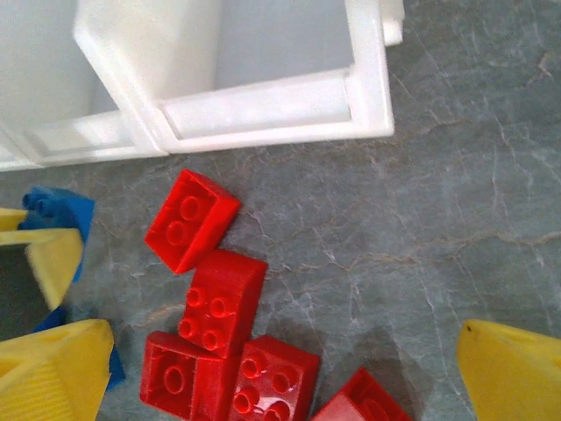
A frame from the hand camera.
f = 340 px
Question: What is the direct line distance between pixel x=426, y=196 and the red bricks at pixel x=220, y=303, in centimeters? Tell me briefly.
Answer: The Euclidean distance from pixel x=426, y=196 to the red bricks at pixel x=220, y=303 measures 10.9 centimeters.

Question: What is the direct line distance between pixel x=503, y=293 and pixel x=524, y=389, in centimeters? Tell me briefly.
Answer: The Euclidean distance from pixel x=503, y=293 to pixel x=524, y=389 measures 7.4 centimeters.

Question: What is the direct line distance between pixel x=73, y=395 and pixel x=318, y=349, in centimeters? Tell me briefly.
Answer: The Euclidean distance from pixel x=73, y=395 to pixel x=318, y=349 measures 11.0 centimeters.

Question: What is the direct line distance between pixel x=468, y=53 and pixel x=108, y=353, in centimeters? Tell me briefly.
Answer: The Euclidean distance from pixel x=468, y=53 to pixel x=108, y=353 measures 17.8 centimeters.

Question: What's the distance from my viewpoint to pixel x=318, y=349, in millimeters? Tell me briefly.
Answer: Pixel x=318, y=349 has a depth from the camera of 163 millimeters.

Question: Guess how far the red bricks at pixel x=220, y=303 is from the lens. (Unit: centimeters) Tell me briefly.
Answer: The red bricks at pixel x=220, y=303 lies at roughly 16.8 centimeters from the camera.

